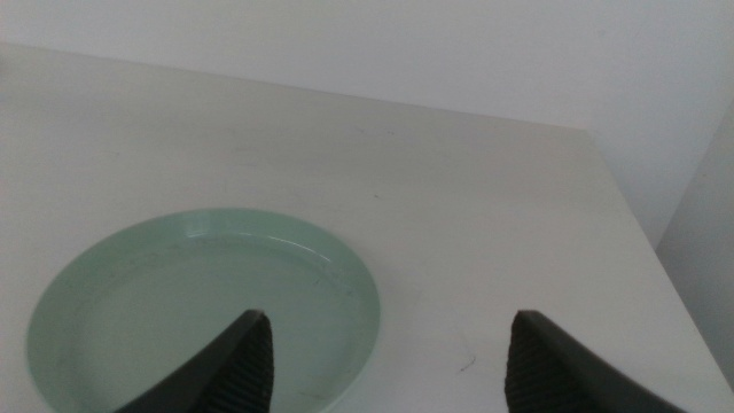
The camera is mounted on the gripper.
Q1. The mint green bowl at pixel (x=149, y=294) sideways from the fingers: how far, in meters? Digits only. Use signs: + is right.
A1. -0.141

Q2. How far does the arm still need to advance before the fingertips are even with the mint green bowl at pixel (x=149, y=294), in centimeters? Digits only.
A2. 18.1

